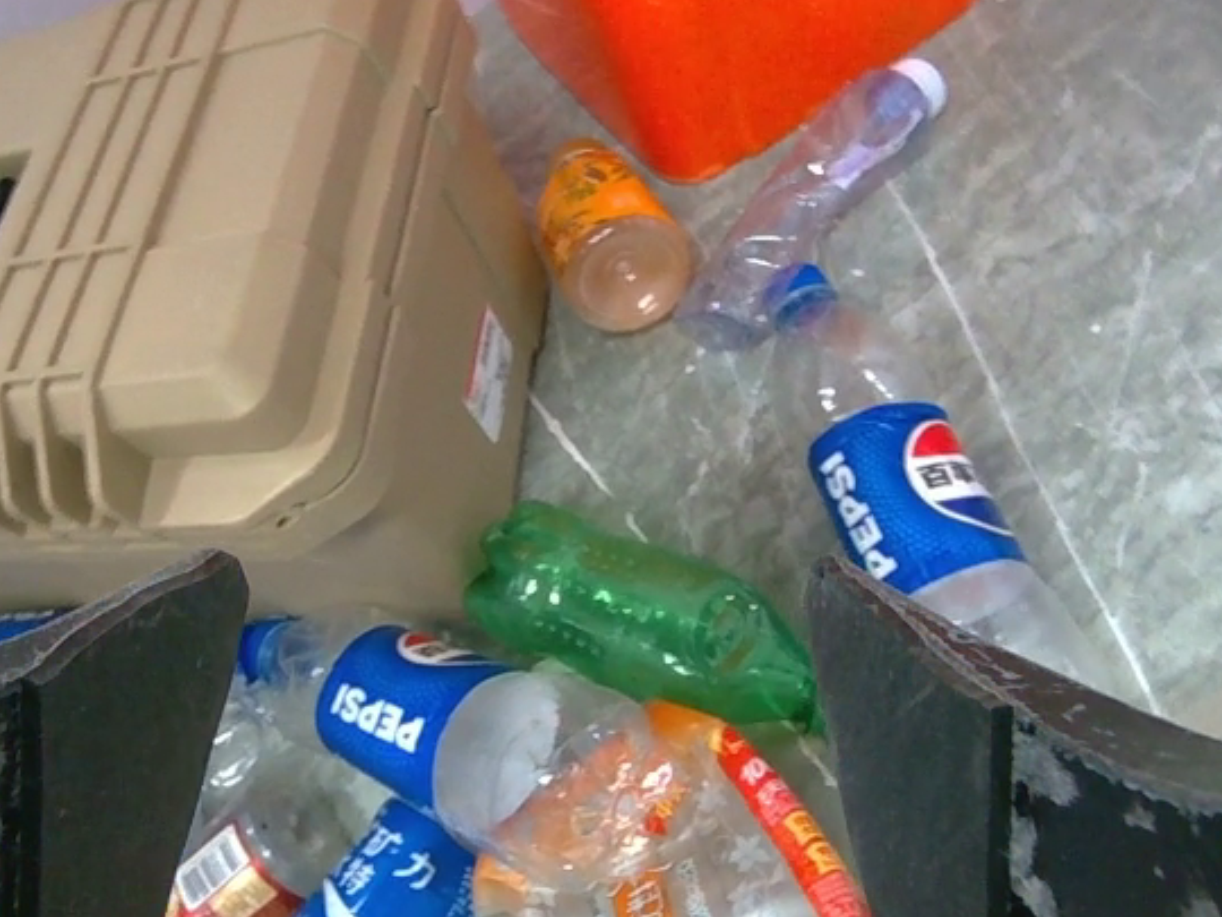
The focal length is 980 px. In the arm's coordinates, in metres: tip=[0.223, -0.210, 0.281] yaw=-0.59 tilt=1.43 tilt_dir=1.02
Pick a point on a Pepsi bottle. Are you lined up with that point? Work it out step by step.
Pepsi bottle: pixel (919, 524)
Where the gripper would land if it went straight down: (728, 818)
Offset right in the image: about 0.076 m
Offset up in the image: about 0.097 m
Image right, in the arm's axes = (cos(yaw), sin(yaw)) = (cos(-0.59), sin(-0.59)) = (0.831, -0.556)
Image up, in the arm's axes = (-sin(yaw), cos(yaw)) = (0.556, 0.831)
Move = offset right * image right + offset up * image up = 0.076 * (0.831, -0.556) + 0.097 * (0.556, 0.831) = (0.117, 0.038) m
Goal = tip + move = (0.223, -0.210) + (0.117, 0.038) = (0.340, -0.172) m
Distance to move = sqrt(0.117^2 + 0.038^2) = 0.123 m
Lined up (within 0.02 m)? 0.123 >= 0.02, so no
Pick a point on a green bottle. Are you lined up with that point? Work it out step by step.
Green bottle: pixel (594, 598)
Where the gripper would land if it went straight down: (728, 818)
Offset right in the image: about -0.046 m
Offset up in the image: about 0.083 m
Image right, in the arm's axes = (cos(yaw), sin(yaw)) = (cos(-0.59), sin(-0.59)) = (0.831, -0.556)
Image up, in the arm's axes = (-sin(yaw), cos(yaw)) = (0.556, 0.831)
Move = offset right * image right + offset up * image up = -0.046 * (0.831, -0.556) + 0.083 * (0.556, 0.831) = (0.008, 0.095) m
Goal = tip + move = (0.223, -0.210) + (0.008, 0.095) = (0.231, -0.115) m
Distance to move = sqrt(0.008^2 + 0.095^2) = 0.095 m
Lined up (within 0.02 m)? 0.095 >= 0.02, so no
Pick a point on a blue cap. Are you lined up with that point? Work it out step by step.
Blue cap: pixel (799, 293)
Where the gripper would land if it went straight down: (728, 818)
Offset right in the image: about 0.047 m
Offset up in the image: about 0.223 m
Image right, in the arm's axes = (cos(yaw), sin(yaw)) = (cos(-0.59), sin(-0.59)) = (0.831, -0.556)
Image up, in the arm's axes = (-sin(yaw), cos(yaw)) = (0.556, 0.831)
Move = offset right * image right + offset up * image up = 0.047 * (0.831, -0.556) + 0.223 * (0.556, 0.831) = (0.163, 0.159) m
Goal = tip + move = (0.223, -0.210) + (0.163, 0.159) = (0.386, -0.051) m
Distance to move = sqrt(0.163^2 + 0.159^2) = 0.228 m
Lined up (within 0.02 m)? 0.228 >= 0.02, so no
